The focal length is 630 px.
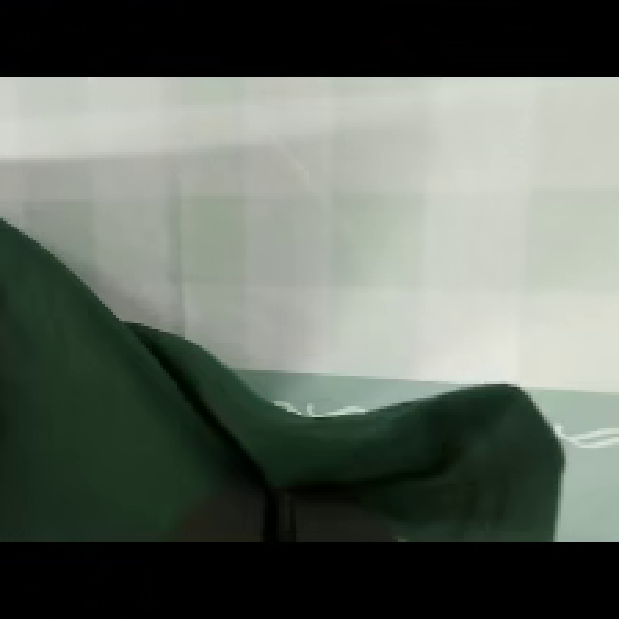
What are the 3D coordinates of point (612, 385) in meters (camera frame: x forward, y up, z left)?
(0.261, -0.017, -0.141)

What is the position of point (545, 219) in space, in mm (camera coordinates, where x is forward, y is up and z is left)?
(258, 51, -113)

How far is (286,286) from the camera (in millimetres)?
299

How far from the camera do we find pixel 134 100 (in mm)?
306

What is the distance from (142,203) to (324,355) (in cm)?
11.7

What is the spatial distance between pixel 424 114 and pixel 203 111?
3.98 inches

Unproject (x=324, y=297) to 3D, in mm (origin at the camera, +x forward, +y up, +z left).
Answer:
(294, 22, -26)

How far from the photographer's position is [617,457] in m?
0.265

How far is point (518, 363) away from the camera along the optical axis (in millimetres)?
272

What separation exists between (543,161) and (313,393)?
140 millimetres

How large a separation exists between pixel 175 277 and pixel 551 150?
17.7cm

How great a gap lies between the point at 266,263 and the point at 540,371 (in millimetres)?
130

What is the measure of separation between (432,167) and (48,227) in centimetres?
19.8

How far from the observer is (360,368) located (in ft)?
0.969

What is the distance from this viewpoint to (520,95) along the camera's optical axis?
253 mm

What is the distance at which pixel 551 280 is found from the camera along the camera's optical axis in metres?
0.261

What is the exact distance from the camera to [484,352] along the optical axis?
275mm

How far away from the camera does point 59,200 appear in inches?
12.98
